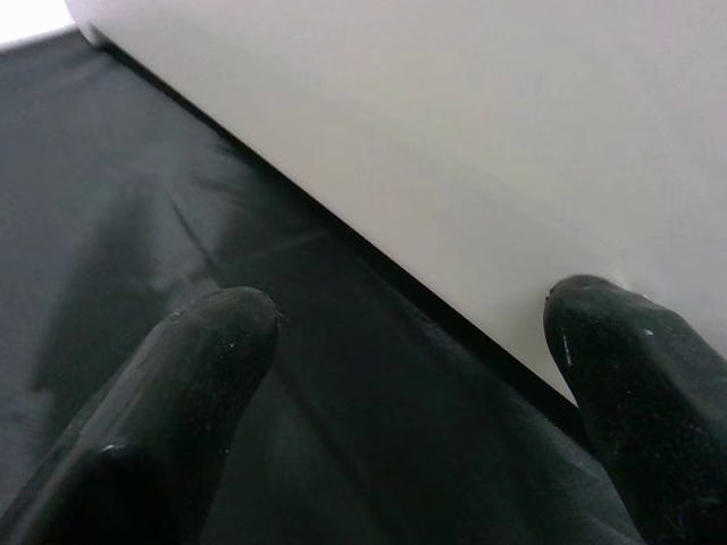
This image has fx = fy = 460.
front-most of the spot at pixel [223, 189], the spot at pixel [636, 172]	The spot at pixel [636, 172].
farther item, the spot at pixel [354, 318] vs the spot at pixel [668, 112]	The spot at pixel [354, 318].
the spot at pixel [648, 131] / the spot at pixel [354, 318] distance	10.9 cm.
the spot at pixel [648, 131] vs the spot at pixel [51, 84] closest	The spot at pixel [648, 131].
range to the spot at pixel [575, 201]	9.3 cm.
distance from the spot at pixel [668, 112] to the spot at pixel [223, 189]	18.4 cm.
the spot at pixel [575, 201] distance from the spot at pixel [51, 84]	32.5 cm.
